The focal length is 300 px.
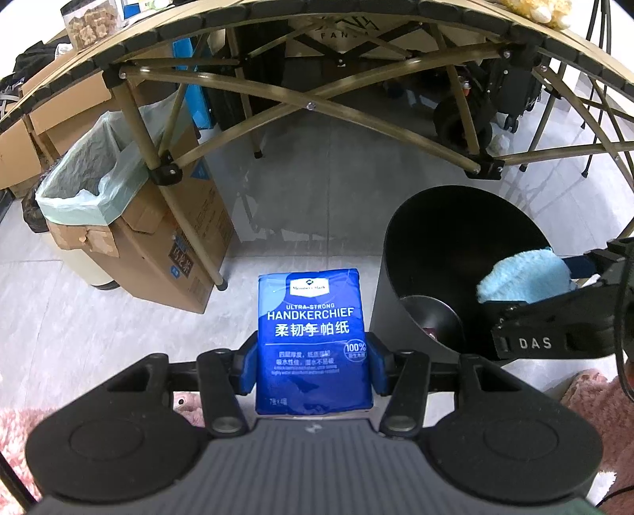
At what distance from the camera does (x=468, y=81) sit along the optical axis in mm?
708

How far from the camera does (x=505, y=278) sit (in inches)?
8.10

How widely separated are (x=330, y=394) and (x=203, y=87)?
986 mm

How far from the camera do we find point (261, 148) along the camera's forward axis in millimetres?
828

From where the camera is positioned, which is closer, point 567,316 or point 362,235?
point 567,316

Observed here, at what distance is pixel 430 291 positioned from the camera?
531mm

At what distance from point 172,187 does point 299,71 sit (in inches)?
43.31

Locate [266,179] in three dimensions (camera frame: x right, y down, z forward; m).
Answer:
(-0.130, -0.226, 0.750)

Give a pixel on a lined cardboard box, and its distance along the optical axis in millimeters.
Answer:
[118, 222], 308 millimeters

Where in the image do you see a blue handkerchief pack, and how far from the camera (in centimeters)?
(310, 340), 12.9 centimeters

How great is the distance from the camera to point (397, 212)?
0.306 metres

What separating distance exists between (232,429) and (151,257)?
0.397 meters

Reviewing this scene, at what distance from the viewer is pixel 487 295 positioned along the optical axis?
0.708 ft

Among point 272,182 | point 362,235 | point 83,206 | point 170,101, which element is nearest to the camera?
point 83,206

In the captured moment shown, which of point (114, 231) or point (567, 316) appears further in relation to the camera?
point (114, 231)

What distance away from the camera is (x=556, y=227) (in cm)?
61.6

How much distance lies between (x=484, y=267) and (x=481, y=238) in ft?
0.172

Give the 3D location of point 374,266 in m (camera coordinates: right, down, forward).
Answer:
(0.119, 0.001, 0.594)

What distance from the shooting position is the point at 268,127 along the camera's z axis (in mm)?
888

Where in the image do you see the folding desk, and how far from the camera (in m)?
[317, 23], 0.498 m
